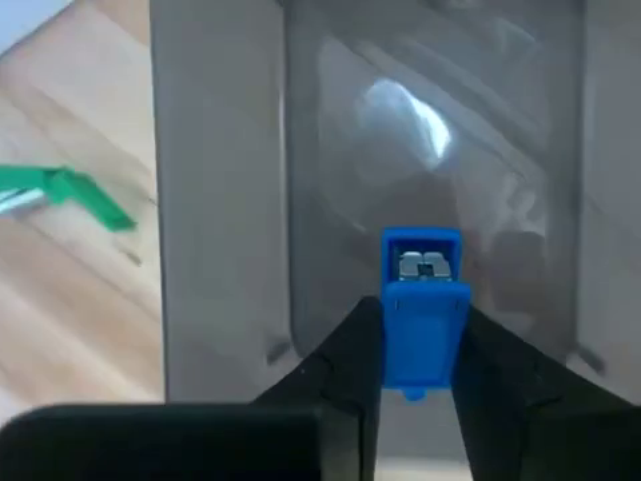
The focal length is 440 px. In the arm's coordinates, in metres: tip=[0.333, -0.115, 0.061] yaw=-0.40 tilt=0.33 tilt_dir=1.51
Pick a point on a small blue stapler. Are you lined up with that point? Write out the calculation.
Small blue stapler: at (421, 287)
Spot straight below the gripper: (417, 316)
Error right in the image ~ 0.001 m
Error up in the image ~ 0.010 m
Image right, in the arm's axes = (cos(yaw), sin(yaw)) = (cos(-0.40), sin(-0.40)) = (0.921, -0.389)
Image up, in the arm's axes = (-sin(yaw), cos(yaw)) = (0.389, 0.921)
Move = error right * image right + error up * image up = 0.001 * (0.921, -0.389) + 0.010 * (0.389, 0.921) = (0.005, 0.009) m
Target = tip + move = (0.333, -0.115) + (0.005, 0.009) = (0.338, -0.106) m
Length of the move = sqrt(0.005**2 + 0.009**2) = 0.010 m
Lined up (within 0.02 m)? 0.010 < 0.02, so yes
